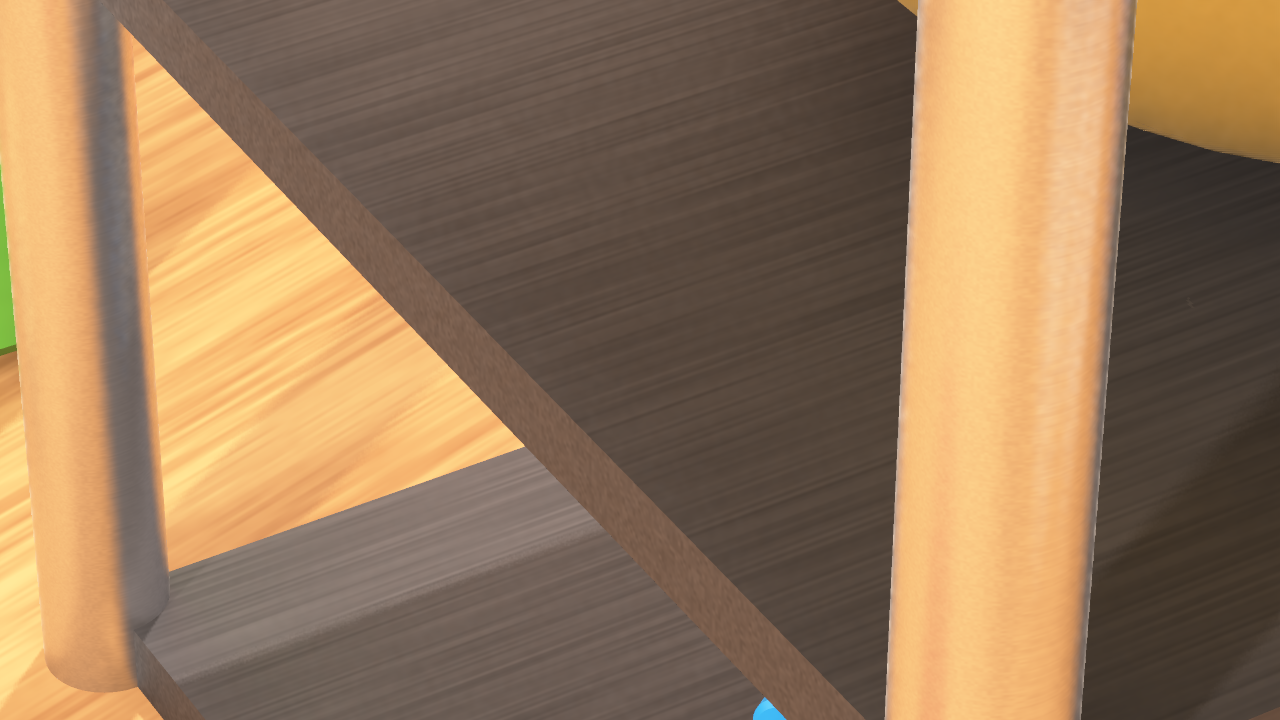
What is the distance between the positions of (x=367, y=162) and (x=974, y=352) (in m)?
0.172

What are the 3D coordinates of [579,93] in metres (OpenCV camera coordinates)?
(-0.008, -0.036, 0.632)

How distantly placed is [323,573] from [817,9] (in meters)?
0.156

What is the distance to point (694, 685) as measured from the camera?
736mm

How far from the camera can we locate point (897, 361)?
1.913 ft

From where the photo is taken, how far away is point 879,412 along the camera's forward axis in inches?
22.61

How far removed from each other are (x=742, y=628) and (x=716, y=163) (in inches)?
3.56

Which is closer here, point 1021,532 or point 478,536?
point 1021,532

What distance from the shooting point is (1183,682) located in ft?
1.749

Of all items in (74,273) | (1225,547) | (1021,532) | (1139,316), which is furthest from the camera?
(74,273)

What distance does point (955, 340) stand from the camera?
0.463 m

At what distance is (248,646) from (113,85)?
0.102m

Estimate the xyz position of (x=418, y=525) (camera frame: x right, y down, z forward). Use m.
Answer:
(-0.036, 0.027, 0.769)

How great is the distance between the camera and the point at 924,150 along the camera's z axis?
1.493 ft

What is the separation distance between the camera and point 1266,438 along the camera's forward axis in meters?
0.570

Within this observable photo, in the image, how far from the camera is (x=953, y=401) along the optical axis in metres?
0.467

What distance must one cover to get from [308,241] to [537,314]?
10.62 inches

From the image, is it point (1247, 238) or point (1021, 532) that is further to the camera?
point (1247, 238)

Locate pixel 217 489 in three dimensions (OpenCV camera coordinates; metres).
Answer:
(-0.072, 0.022, 0.796)

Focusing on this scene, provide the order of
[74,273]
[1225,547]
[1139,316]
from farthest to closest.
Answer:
1. [74,273]
2. [1139,316]
3. [1225,547]

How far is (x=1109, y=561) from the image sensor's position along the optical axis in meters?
0.551

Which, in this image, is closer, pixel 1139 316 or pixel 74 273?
pixel 1139 316
